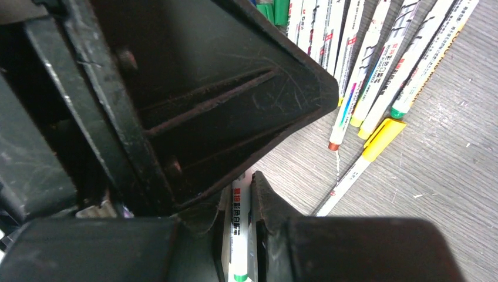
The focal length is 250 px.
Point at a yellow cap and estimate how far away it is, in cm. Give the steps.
Location: (391, 126)
Endpoints: (363, 157), (397, 120)
Apparent span = sqrt((397 - 363)^2 + (157 - 120)^2) = 50 px
Real span: about 4.0 cm
Depth = focal length * real span / apparent span = 250 * 4.0 / 50 = 20.0 cm
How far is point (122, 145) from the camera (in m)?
0.065
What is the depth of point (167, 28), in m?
0.066
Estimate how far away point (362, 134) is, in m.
0.215
